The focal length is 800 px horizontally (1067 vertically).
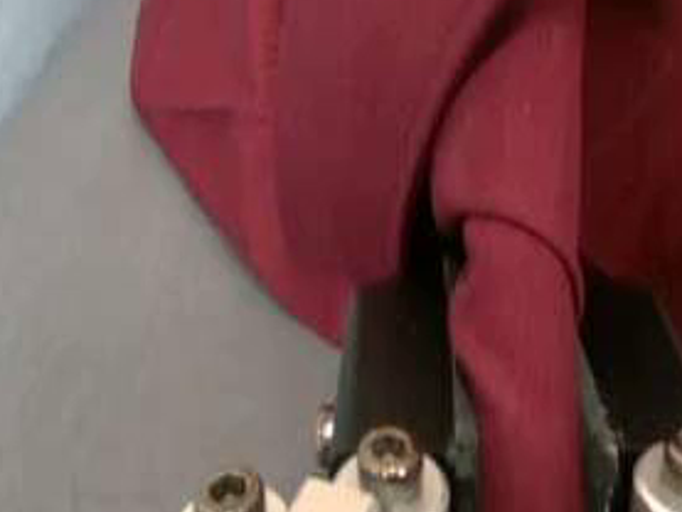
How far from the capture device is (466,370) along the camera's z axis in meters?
0.101

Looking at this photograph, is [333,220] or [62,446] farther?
[62,446]

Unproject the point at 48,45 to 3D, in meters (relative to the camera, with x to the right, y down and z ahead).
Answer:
(-0.210, -0.114, 0.600)

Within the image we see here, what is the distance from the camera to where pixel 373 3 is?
0.120 meters

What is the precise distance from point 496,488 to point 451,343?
0.020m

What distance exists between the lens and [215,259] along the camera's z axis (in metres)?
0.493

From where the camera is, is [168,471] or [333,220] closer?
[333,220]

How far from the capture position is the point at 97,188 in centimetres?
53.6

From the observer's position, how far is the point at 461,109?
114 millimetres

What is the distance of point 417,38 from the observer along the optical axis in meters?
0.116

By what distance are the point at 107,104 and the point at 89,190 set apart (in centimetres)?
5.5

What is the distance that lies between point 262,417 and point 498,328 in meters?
0.349

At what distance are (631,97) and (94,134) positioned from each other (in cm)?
47.5

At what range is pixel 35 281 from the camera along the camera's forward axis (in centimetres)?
51.3

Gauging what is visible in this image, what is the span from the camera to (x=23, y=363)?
1.596ft

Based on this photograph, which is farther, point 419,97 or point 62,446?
point 62,446

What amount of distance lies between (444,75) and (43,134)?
50.7 cm

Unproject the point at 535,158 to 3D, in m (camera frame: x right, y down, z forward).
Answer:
(0.027, -0.010, 0.107)

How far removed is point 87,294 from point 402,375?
1.402 feet

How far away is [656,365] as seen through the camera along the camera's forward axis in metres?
0.106

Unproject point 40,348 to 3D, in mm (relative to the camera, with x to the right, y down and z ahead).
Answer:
(-177, 41, 489)
